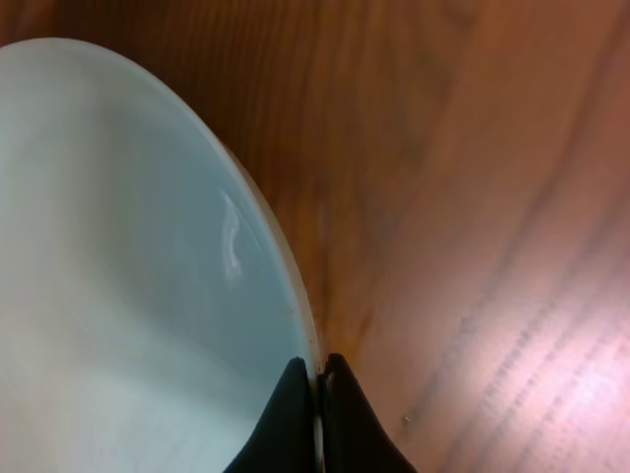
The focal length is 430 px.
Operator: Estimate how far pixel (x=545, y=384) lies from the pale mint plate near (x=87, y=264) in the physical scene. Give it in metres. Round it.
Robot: 0.18
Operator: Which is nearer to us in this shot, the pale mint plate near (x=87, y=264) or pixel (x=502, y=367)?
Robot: pale mint plate near (x=87, y=264)
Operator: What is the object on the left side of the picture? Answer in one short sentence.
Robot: It is a smooth, round-edged dish, like a plate or shallow bowl.
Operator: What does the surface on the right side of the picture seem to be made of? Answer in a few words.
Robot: Brown, grained wood
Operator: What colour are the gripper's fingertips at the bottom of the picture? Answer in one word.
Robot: Black
